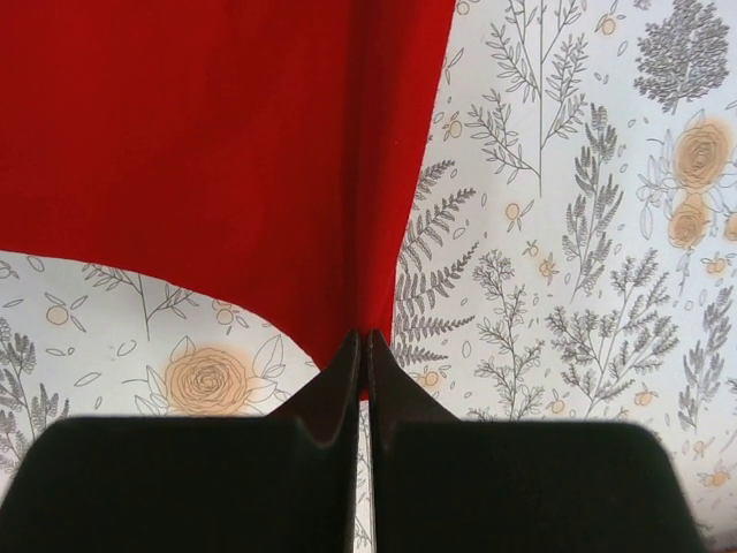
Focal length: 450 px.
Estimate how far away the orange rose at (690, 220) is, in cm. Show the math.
Physical span ≈ 3.4 cm
Edges: (681, 248), (699, 195)
Apparent span = √((699 − 681)² + (248 − 195)²) = 56 px
Depth = focal length × physical span / apparent span = 450 × 3.4 / 56 = 27.3 cm
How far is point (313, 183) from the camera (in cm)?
18.6
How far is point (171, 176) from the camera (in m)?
0.179
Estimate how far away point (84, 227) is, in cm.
17.8
